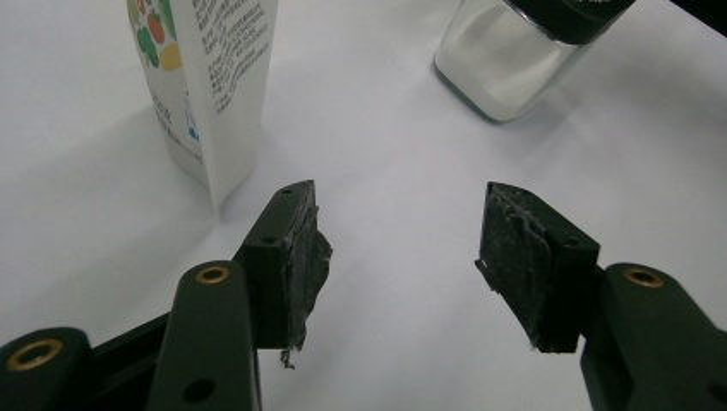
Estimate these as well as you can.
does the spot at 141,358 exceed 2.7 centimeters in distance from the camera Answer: yes
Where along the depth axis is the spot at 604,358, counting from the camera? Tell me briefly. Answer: Roughly 6.6 centimeters from the viewpoint.
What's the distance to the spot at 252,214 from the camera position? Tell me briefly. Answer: The camera is 16.6 centimeters from the spot at 252,214.
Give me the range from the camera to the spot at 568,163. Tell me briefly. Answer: It's 24.5 centimeters away.
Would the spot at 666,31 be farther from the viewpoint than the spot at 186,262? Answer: yes
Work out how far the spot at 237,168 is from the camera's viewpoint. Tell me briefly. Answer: Approximately 16.0 centimeters.
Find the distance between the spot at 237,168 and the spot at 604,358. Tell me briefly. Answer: Around 14.2 centimeters, point to point.
